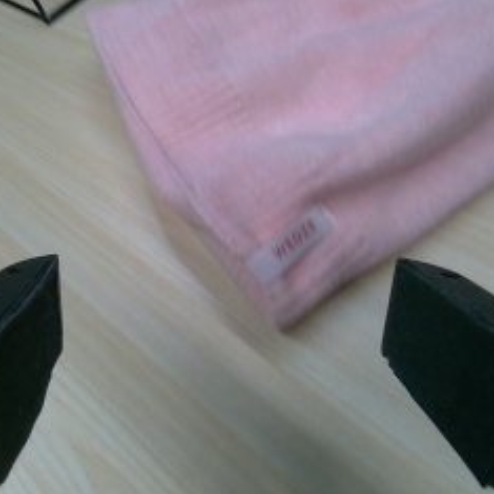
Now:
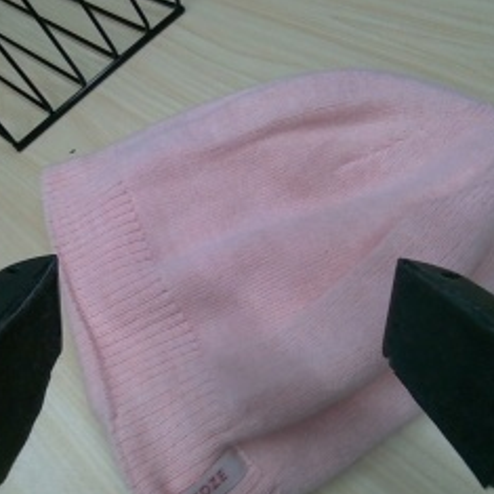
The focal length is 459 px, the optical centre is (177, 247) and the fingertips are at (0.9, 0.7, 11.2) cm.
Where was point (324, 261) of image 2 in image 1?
[390, 52]
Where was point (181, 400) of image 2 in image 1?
[261, 165]
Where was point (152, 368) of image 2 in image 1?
[222, 155]
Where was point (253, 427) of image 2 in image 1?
[344, 175]
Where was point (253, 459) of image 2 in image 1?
[337, 215]
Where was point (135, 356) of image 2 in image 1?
[203, 150]
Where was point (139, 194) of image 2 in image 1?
[194, 15]
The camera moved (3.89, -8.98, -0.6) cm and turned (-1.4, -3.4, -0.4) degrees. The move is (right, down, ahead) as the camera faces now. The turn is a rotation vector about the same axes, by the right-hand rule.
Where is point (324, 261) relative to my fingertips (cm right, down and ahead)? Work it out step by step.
In image 1: (390, 52)
Lens distortion: small
Without the rotation = (390, 52) rotated by (1.4, 3.4, 0.4) degrees = (428, 34)
Parallax in y = 34 − 261 = -227 px
Pixels from centre = 34 − 247 = -213 px
Depth = (focal length × move down − pixels from centre × move ahead) / parallax = (459 × (-8.98) − (-213) × (-0.6)) / (-227) = (-4121.82 − 127.8) / (-227) = -4249.62 / (-227) = 18.7 cm
Right of the camera = (x − centre x) × depth / focal length = (324 − 177) × 18.7 / 459 = 6.0 cm
Down from the camera = (y − centre y) × depth / focal length = (261 − 247) × 18.7 / 459 = 0.6 cm
Offset = (right, down, depth) − fingertips = (6.0, 0.6, 18.7) − (0.9, 0.7, 11.2) = (5.1, -0.1, 7.5) cm
Between the fingers? no
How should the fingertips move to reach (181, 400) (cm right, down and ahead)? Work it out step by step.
In image 1: (261, 165)
Lens distortion: small
Without the rotation = (261, 165) rotated by (1.4, 3.4, 0.4) degrees = (291, 153)
Parallax in y = 153 − 400 = -247 px
Pixels from centre = 153 − 247 = -94 px
Depth = (focal length × move down − pixels from centre × move ahead) / parallax = (459 × (-8.98) − (-94) × (-0.6)) / (-247) = (-4121.82 − 56.4) / (-247) = -4178.22 / (-247) = 16.9 cm
Right of the camera = (x − centre x) × depth / focal length = (181 − 177) × 16.9 / 459 = 0.1 cm
Down from the camera = (y − centre y) × depth / focal length = (400 − 247) × 16.9 / 459 = 5.6 cm
Offset = (right, down, depth) − fingertips = (0.1, 5.6, 16.9) − (0.9, 0.7, 11.2) = (-0.8, 4.9, 5.7) cm
Between the fingers? no
